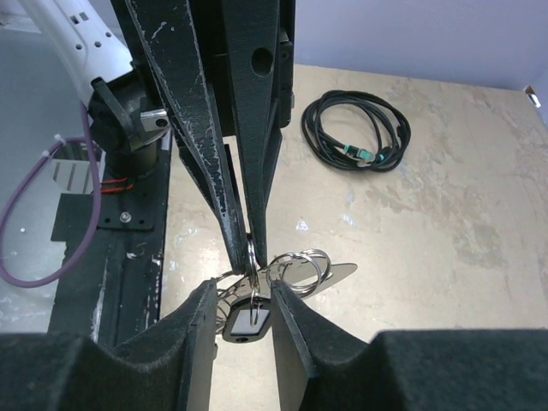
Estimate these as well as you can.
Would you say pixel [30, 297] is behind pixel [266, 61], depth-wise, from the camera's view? Yes.
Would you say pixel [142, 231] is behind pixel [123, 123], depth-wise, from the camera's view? Yes.
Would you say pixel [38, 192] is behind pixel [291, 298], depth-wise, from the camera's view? Yes.
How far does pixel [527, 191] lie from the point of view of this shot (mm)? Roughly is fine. About 646 mm.
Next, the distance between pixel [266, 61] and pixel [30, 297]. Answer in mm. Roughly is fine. About 385 mm.
